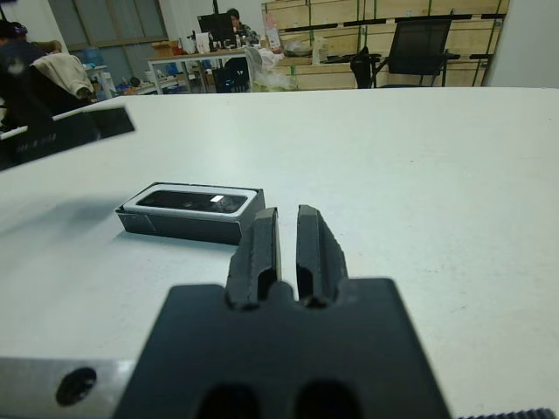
point x=231, y=151 to the box at pixel x=191, y=213 dist (mm): 182
depth to the box at pixel x=191, y=213 (mm): 189
point x=493, y=95 vs point x=231, y=151 depth delta (mm): 126
farther item, point x=136, y=70 vs point x=175, y=213: point x=136, y=70
point x=405, y=208 range from camera (mm): 212
point x=333, y=107 depth (from camera) (mm): 487
camera depth of point x=365, y=105 (mm): 486
